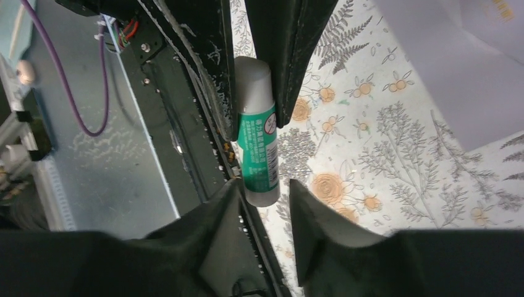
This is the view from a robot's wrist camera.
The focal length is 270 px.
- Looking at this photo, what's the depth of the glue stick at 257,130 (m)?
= 0.112
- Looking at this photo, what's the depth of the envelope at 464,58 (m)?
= 0.258
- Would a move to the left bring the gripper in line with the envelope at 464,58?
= no
